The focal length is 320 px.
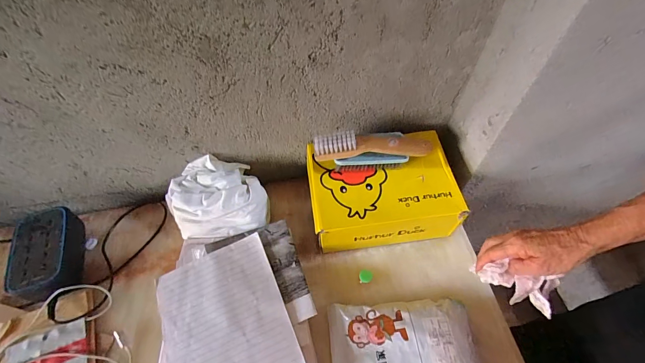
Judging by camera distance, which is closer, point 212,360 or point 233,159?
point 212,360

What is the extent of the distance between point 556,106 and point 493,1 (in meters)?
0.180

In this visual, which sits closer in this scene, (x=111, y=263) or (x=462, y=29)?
(x=462, y=29)

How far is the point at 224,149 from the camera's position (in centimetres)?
60.0

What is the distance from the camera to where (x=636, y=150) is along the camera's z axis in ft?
2.039

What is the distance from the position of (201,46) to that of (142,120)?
17.3 centimetres

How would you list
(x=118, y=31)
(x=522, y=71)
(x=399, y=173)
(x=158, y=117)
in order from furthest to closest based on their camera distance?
(x=399, y=173) > (x=158, y=117) > (x=522, y=71) > (x=118, y=31)

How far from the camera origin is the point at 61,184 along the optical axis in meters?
0.601

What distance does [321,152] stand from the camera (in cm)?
54.7

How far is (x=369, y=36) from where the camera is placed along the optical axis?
0.461m

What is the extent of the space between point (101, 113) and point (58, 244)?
0.849ft

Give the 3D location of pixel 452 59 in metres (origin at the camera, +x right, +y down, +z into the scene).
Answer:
(0.208, -0.195, 0.520)

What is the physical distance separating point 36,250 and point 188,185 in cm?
26.7

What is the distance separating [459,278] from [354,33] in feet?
1.441

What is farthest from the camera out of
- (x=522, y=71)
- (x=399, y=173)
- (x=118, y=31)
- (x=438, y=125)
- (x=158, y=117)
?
(x=438, y=125)

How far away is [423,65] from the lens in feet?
1.707

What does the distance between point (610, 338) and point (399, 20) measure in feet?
2.090

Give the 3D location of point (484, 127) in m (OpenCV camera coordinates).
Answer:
(0.269, -0.089, 0.537)

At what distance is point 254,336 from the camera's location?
0.485m

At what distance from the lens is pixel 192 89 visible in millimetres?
481

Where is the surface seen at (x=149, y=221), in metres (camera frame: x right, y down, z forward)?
(-0.340, 0.079, 0.637)

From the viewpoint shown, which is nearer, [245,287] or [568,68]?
[568,68]

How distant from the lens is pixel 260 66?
1.542 ft
